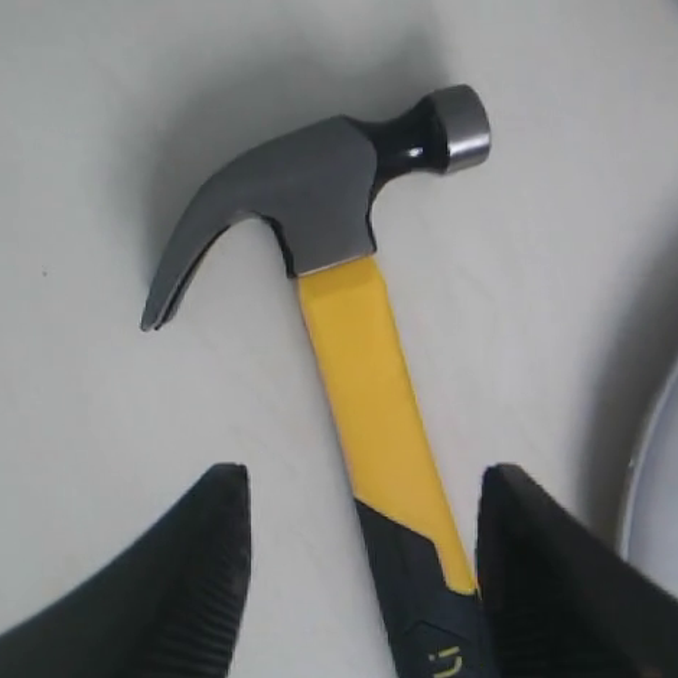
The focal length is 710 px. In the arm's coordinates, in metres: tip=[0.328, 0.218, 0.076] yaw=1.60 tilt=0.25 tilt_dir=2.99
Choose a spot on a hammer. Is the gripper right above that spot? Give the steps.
Hammer: at (365, 391)
Where the gripper would land: (343, 401)
Offset right in the image ≈ 0.006 m
Offset up in the image ≈ 0.003 m
Image right, in the arm's axes = (cos(yaw), sin(yaw)) = (cos(1.60), sin(1.60)) = (-0.029, 1.000)
Image up, in the arm's axes = (-sin(yaw), cos(yaw)) = (-1.000, -0.029)
Move = offset right × image right + offset up × image up = 0.006 × (-0.029, 1.000) + 0.003 × (-1.000, -0.029) = (-0.003, 0.006) m
Target = tip + move = (0.328, 0.218) + (-0.003, 0.006) = (0.325, 0.224) m
Distance to move = √((-0.003)² + 0.006²) = 0.007 m
Lined up (within 0.02 m)? 0.007 < 0.02, so yes
